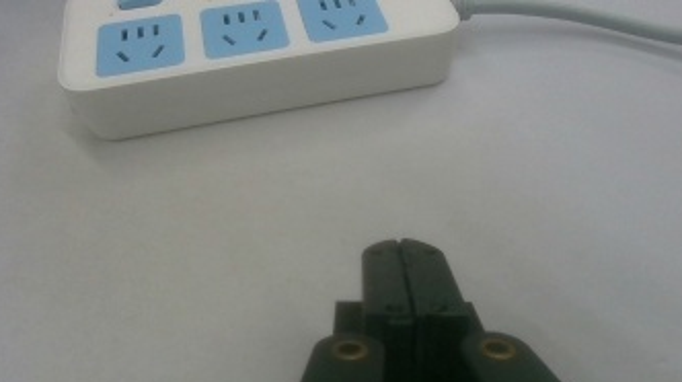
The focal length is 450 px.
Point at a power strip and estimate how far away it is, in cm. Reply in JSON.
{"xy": [175, 64], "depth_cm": 17.5}
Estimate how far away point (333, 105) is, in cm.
20.5
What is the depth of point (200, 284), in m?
0.160
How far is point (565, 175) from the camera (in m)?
0.187
